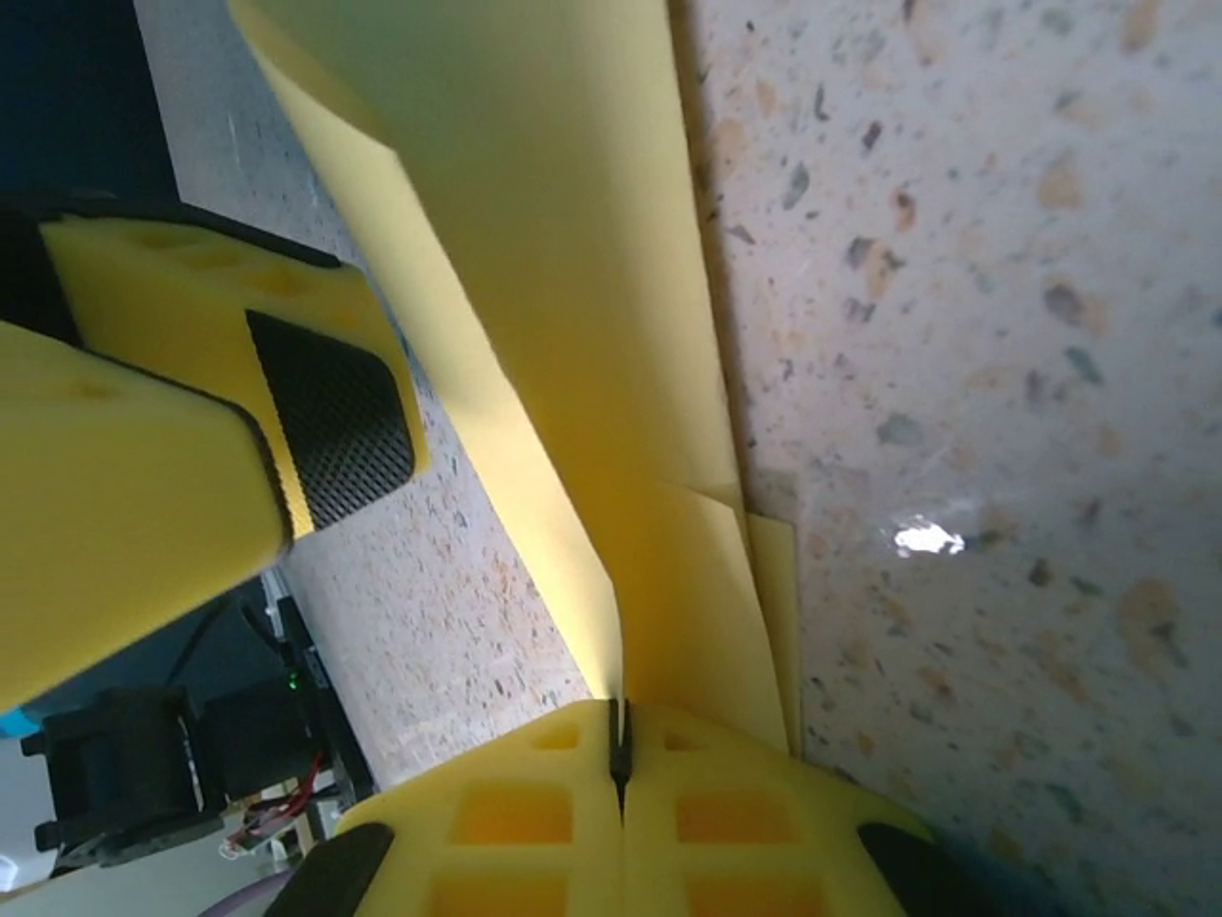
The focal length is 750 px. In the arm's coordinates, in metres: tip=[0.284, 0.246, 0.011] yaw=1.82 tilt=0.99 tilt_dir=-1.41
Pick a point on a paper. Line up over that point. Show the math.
Paper: pixel (493, 144)
Where the gripper would land: (672, 720)
Offset right in the picture ≈ -0.015 m
Offset up in the picture ≈ 0.069 m
Picture right, in the arm's axes = (cos(yaw), sin(yaw)) = (cos(1.82), sin(1.82)) = (-0.247, 0.969)
Picture up, in the arm's axes = (-sin(yaw), cos(yaw)) = (-0.969, -0.247)
Move = offset right × picture right + offset up × picture up = -0.015 × (-0.247, 0.969) + 0.069 × (-0.969, -0.247) = (-0.063, -0.032) m
Goal = tip + move = (0.284, 0.246) + (-0.063, -0.032) = (0.221, 0.214) m
Length of the move = √((-0.063)² + (-0.032)²) = 0.071 m
Lined up before moving (within 0.02 m)? 0.071 ≥ 0.02, so no
